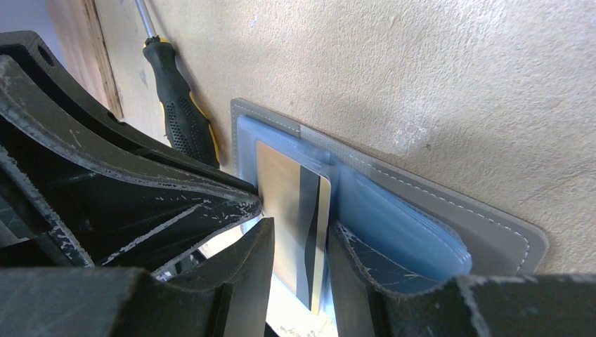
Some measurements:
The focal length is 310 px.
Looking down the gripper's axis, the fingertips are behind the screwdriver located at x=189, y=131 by 2.8 in.
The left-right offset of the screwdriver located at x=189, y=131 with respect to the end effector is 2.8 in to the left.
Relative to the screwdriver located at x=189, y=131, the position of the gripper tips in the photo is lower.
